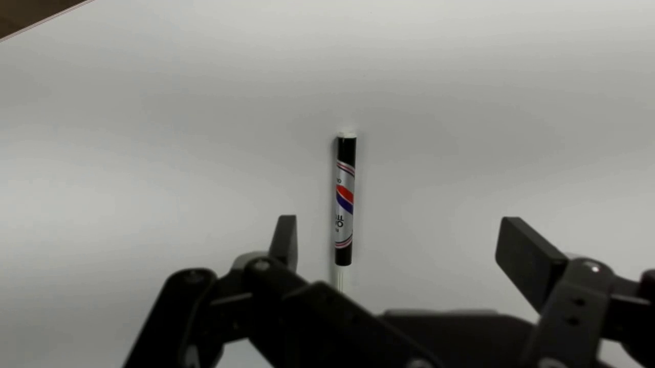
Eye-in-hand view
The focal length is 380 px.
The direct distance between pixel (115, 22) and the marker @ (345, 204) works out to 23.2 cm.
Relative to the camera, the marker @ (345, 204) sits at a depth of 31.9 cm.
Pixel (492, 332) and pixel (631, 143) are 31.2 cm apart.
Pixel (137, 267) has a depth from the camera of 34.8 cm.
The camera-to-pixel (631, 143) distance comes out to 31.0 cm.
